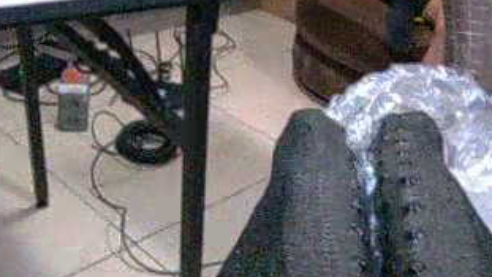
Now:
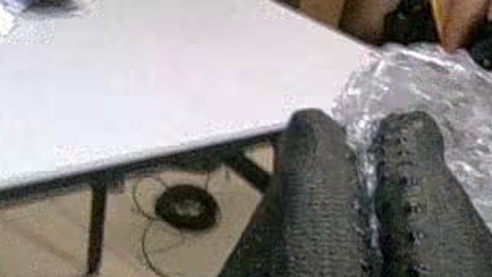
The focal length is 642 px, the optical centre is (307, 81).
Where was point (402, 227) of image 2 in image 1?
on the gripper
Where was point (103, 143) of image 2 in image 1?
out of view
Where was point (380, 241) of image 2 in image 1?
on the gripper
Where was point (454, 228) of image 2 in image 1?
on the gripper
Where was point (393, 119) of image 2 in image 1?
on the gripper
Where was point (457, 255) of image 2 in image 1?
on the gripper
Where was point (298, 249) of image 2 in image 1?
on the gripper
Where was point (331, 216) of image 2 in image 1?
on the gripper
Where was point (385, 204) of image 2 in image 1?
on the gripper
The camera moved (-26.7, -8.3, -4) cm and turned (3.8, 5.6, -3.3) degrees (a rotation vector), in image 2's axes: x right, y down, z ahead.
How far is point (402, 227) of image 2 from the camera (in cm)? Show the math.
Same point in image 1: it moves with the camera, so can't triangulate
Estimated depth ≈ 7.0 cm
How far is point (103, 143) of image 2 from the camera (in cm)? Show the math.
Same point in image 1: out of view, so can't triangulate
Estimated depth ≈ 44.6 cm
